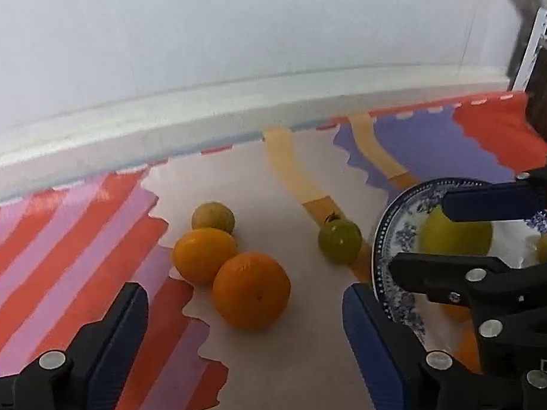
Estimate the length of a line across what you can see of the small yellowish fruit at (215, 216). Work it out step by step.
Physical size ≈ 2.7 cm
Edges: (192, 213), (234, 219)
Apparent size = √((234 - 192)² + (219 - 213)²) = 42 px
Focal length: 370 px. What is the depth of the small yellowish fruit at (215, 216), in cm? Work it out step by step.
Distance = focal length · physical size / apparent size = 370 · 2.7 / 42 = 23.8 cm
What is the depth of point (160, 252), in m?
0.229
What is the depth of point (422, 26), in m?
0.313
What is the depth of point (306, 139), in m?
0.312
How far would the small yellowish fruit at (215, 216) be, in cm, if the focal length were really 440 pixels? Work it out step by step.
Distance = focal length · physical size / apparent size = 440 · 2.7 / 42 = 28.3 cm
